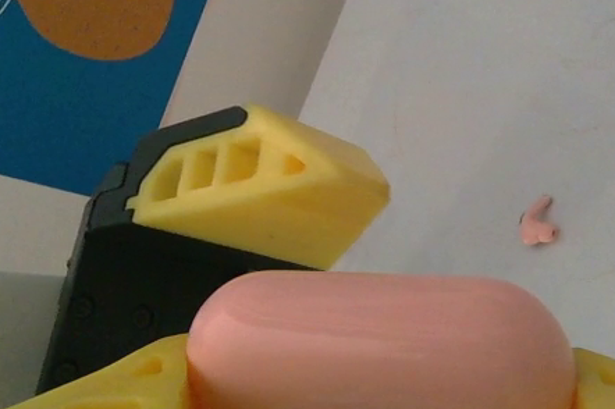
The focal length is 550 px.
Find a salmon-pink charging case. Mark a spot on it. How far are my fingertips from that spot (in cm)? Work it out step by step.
Where the fingertips would meet: pixel (387, 377), depth ≈ 9.4 cm
Salmon-pink charging case: pixel (397, 390), depth ≈ 7.4 cm
Forward = object depth − fingertip depth = 7.4 − 9.4 = -2.0 cm
Right of the fingertips ≈ 0.1 cm
Down from the fingertips ≈ -0.5 cm
Straight-line distance = √(forward² + right² + down²) = √((-2.0)² + 0.1² + (-0.5)²) = 2.1 cm
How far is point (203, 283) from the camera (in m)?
0.158
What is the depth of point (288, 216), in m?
0.117
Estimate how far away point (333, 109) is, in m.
0.581
